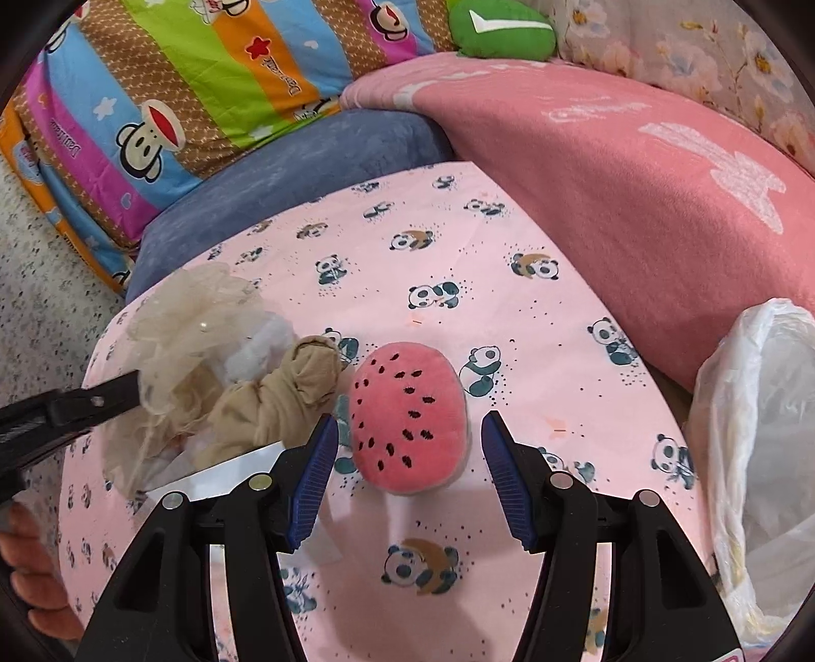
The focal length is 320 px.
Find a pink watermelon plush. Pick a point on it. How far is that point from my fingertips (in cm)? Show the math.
Where the fingertips would meet: pixel (412, 429), depth ≈ 12.9 cm
Pink watermelon plush: pixel (407, 417), depth ≈ 13.0 cm
Forward = object depth - fingertip depth = 13.0 - 12.9 = 0.1 cm
Right of the fingertips ≈ -0.2 cm
Down from the fingertips ≈ -0.5 cm
Total distance = sqrt(forward^2 + right^2 + down^2) = sqrt(0.1^2 + (-0.2)^2 + (-0.5)^2) = 0.5 cm
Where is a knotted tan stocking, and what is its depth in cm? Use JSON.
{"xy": [286, 397], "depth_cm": 14.6}
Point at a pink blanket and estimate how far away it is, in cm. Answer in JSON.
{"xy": [636, 152], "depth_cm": 21.8}
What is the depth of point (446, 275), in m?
0.220
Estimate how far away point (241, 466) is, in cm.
12.6
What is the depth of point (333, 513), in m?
0.143
